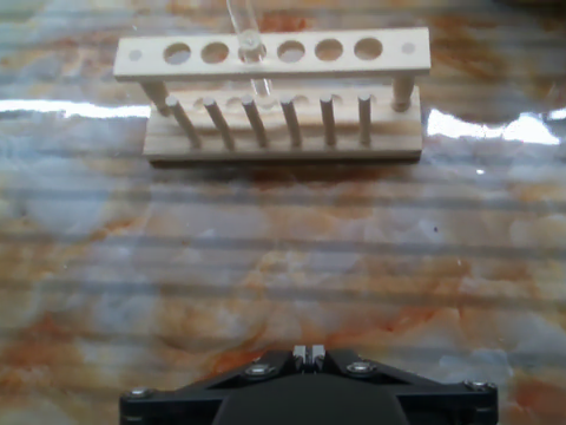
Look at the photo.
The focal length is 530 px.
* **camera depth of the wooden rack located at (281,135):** 17.8 in.
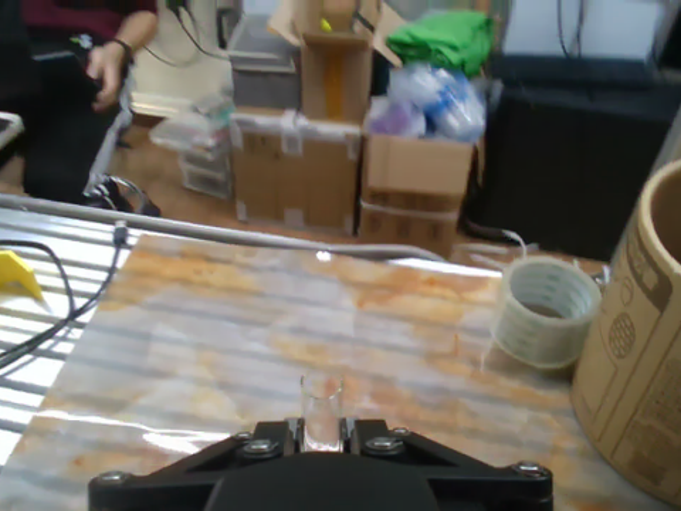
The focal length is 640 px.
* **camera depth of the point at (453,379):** 24.9 in.
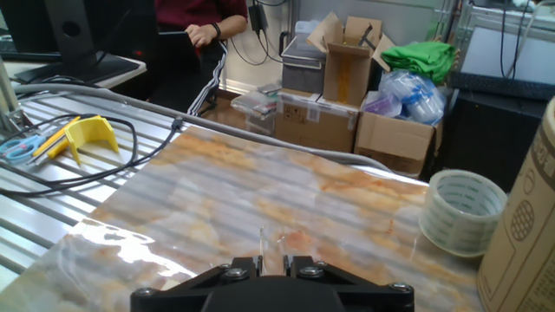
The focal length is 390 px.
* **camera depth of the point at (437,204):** 18.8 in.
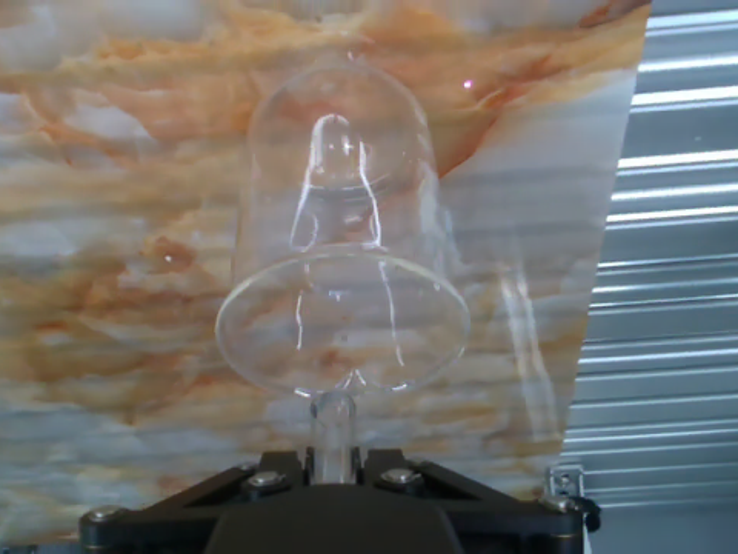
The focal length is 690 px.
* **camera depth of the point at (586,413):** 21.9 in.
